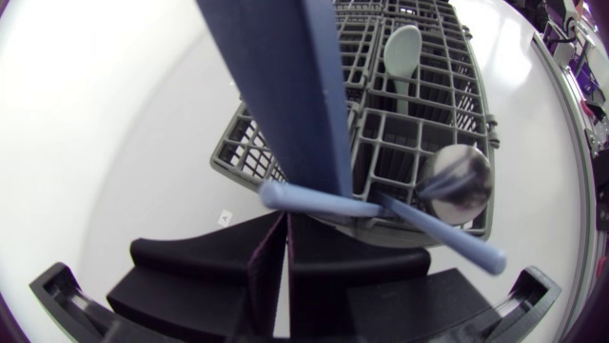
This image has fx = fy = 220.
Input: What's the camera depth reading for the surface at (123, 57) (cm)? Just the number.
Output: 34.6
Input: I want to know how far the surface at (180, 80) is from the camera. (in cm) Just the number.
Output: 43.0
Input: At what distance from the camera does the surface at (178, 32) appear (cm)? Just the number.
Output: 46.6
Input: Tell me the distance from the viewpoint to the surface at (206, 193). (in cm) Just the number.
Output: 25.5
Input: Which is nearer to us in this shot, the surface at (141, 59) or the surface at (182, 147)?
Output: surface at (182, 147)
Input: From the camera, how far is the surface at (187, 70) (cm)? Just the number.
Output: 43.9
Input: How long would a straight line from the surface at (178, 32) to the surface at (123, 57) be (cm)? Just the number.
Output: 18.2
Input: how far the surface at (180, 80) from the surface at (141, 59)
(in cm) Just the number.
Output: 13.4
